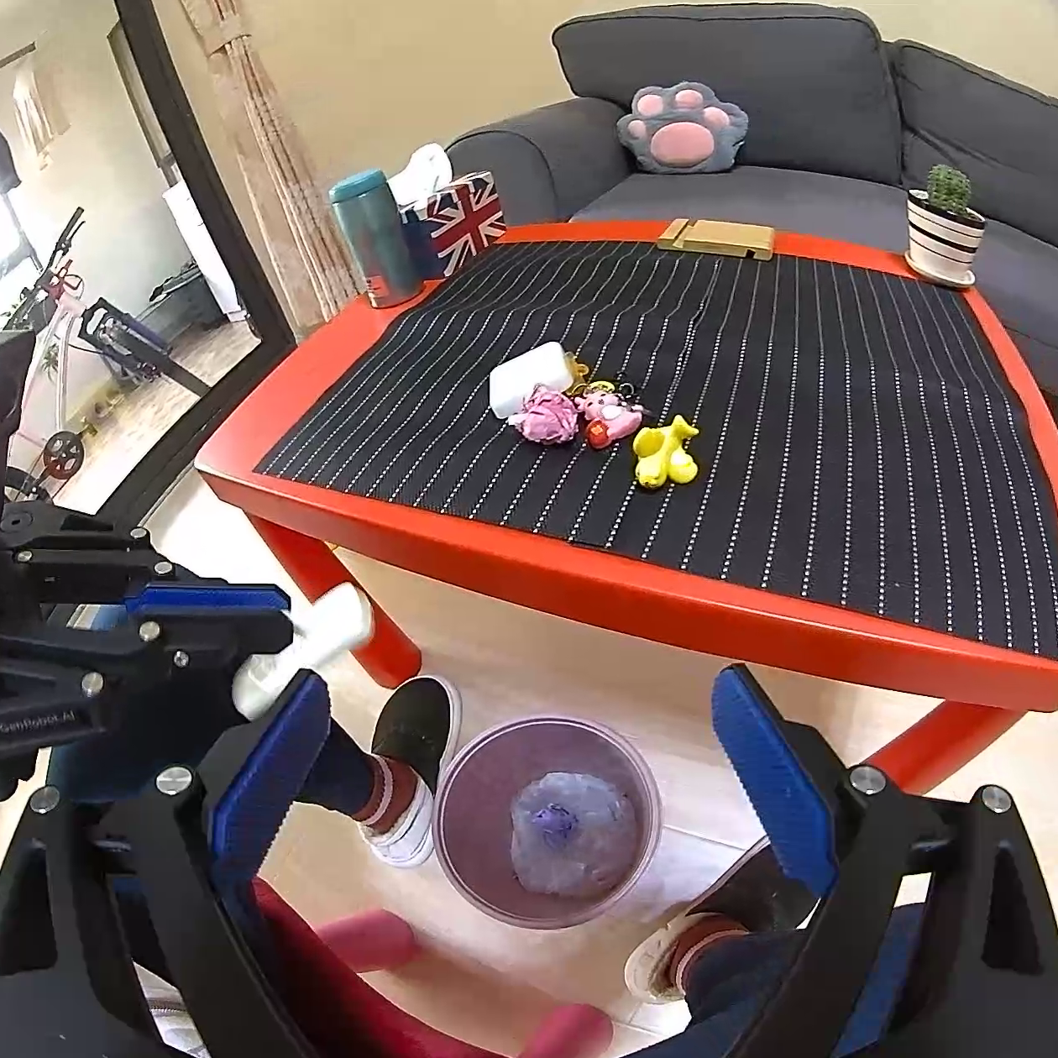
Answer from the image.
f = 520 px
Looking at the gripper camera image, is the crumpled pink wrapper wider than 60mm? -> No.
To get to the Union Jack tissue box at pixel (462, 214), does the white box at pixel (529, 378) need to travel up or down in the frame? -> Up.
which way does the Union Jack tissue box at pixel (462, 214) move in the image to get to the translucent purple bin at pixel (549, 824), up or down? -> Down.
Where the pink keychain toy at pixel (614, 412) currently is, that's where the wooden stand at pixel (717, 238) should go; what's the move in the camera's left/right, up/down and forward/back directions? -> Left by 158mm, down by 247mm and back by 162mm.
